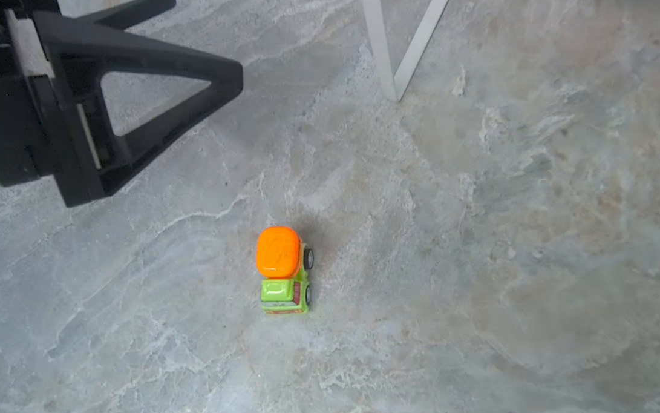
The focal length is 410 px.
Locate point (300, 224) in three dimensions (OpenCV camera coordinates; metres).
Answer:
(-0.019, 0.012, 0.293)

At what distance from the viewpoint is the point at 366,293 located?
0.268 m

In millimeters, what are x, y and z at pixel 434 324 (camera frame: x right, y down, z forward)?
(67, 71, 253)

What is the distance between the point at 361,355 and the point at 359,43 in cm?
21.9

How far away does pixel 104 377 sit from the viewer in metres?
0.296

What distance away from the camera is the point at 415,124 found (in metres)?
0.294

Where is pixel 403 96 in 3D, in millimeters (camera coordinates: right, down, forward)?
(56, -77, 302)

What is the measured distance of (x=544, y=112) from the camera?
273mm

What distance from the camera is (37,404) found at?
0.990 feet

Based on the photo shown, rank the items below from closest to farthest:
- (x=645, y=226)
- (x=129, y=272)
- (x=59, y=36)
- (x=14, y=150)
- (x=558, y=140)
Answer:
(x=59, y=36) < (x=14, y=150) < (x=645, y=226) < (x=558, y=140) < (x=129, y=272)

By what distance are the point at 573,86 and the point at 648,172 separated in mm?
75

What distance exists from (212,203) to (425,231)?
157mm

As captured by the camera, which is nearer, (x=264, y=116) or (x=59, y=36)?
(x=59, y=36)

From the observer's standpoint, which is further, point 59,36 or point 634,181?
point 634,181

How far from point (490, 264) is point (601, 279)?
0.224 feet

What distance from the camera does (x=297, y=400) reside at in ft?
0.853

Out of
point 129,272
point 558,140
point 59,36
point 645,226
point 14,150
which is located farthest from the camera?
point 129,272

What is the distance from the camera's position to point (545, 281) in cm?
24.3

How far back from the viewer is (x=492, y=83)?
28.8cm

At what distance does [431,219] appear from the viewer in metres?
0.272

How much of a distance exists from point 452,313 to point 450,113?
133 millimetres

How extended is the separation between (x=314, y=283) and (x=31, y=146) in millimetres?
164

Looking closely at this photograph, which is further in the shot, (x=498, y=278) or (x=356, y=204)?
(x=356, y=204)
